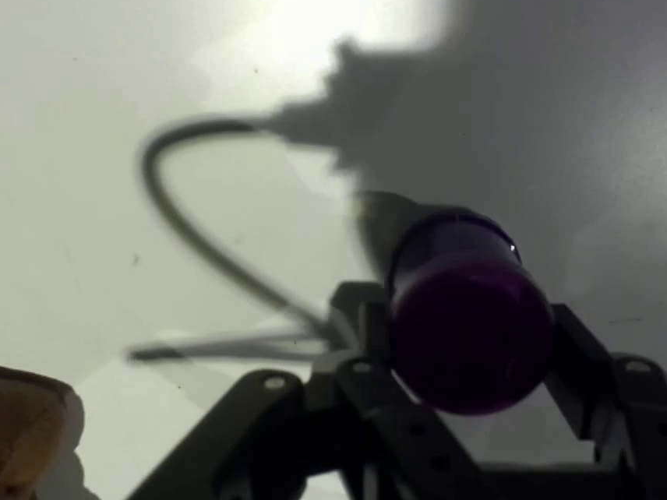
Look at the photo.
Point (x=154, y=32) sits 18.9 cm from the camera.
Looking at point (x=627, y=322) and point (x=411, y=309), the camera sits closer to point (x=411, y=309).
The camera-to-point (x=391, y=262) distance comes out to 20.0 cm.
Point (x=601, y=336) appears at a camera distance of 20.4 cm.
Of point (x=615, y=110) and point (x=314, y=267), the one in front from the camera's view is point (x=615, y=110).
